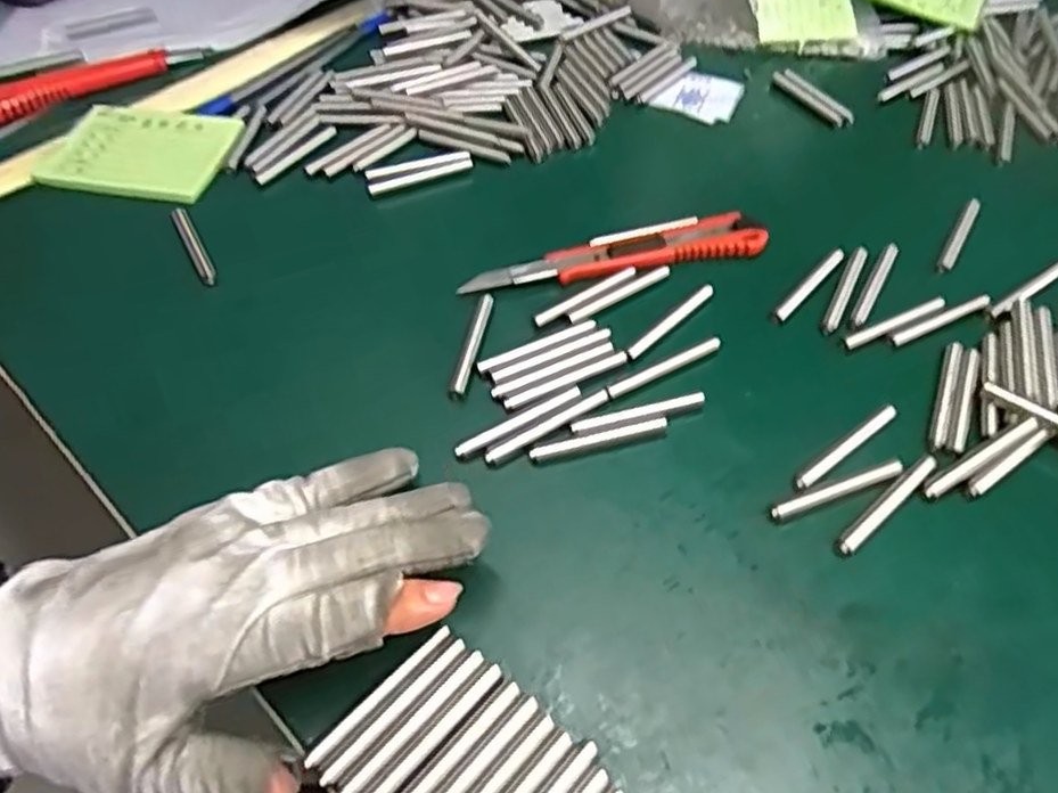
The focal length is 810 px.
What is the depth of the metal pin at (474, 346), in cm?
36.9
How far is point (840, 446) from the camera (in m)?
0.33
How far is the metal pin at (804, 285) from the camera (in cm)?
39.2
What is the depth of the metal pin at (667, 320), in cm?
38.1
